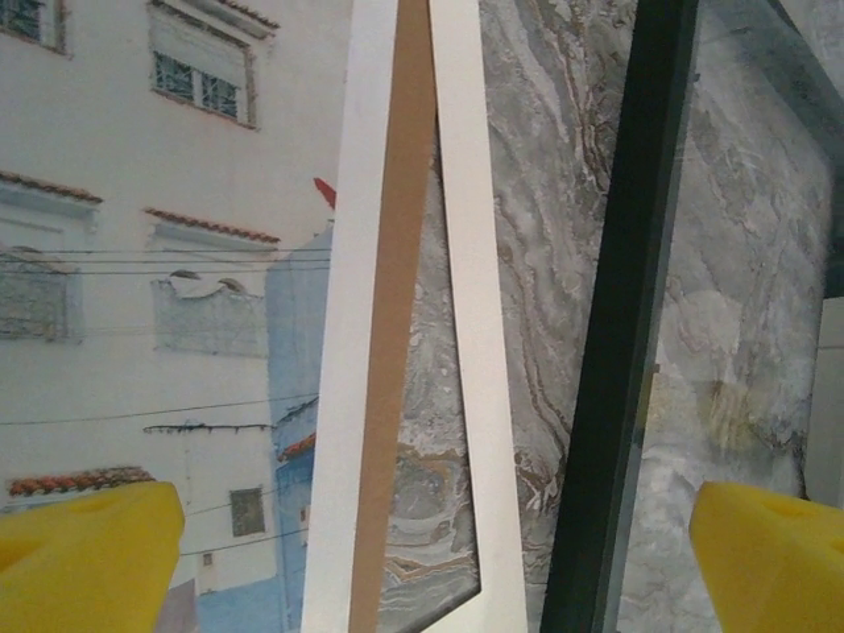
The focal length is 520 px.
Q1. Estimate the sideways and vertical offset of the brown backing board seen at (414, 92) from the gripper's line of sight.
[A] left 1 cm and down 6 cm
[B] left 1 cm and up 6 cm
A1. B

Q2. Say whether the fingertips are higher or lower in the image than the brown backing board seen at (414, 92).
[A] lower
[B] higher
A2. A

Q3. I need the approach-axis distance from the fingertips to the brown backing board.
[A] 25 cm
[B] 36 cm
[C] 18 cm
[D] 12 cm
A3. D

